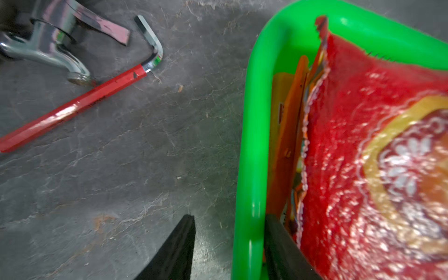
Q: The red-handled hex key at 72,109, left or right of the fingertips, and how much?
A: left 0.136 meters
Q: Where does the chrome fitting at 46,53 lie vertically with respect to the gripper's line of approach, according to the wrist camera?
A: up 0.087 meters
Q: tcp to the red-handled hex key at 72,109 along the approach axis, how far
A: around 0.072 meters
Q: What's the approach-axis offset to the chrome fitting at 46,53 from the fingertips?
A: around 0.082 meters
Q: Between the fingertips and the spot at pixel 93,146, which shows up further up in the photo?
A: the spot at pixel 93,146
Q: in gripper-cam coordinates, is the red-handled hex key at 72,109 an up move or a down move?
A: up
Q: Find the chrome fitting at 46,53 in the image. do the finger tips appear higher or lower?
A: lower
